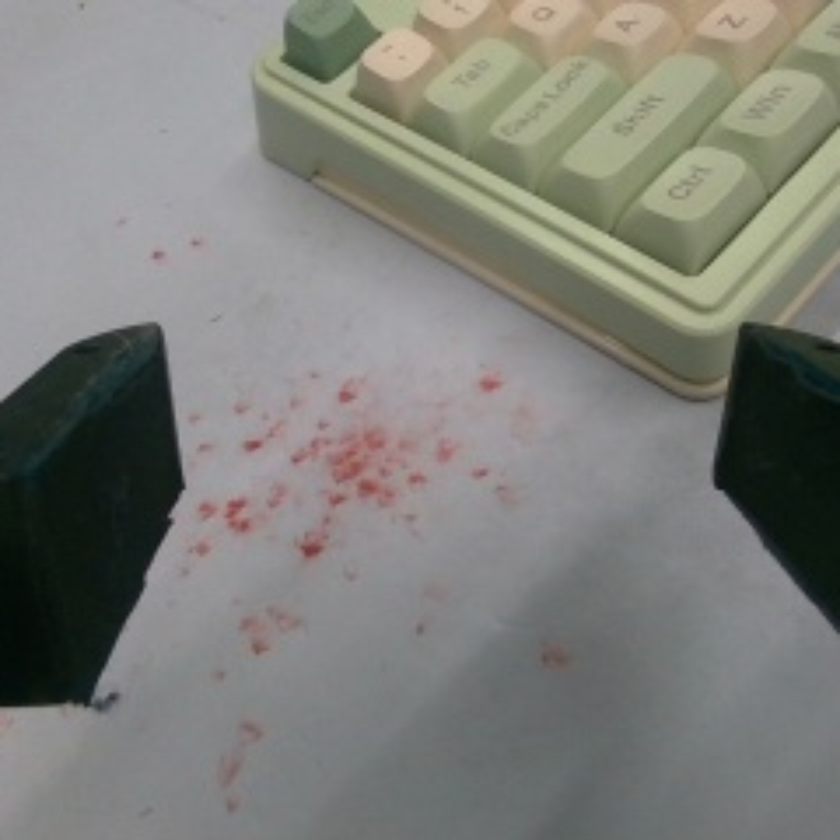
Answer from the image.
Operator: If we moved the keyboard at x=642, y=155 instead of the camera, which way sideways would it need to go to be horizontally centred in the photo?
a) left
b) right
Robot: a
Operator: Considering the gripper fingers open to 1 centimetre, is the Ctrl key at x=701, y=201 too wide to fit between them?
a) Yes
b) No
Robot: a
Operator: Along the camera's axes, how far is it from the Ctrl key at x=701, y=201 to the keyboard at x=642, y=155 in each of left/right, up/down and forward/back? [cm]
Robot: 0.8 centimetres left, 1.1 centimetres up, 0.9 centimetres forward
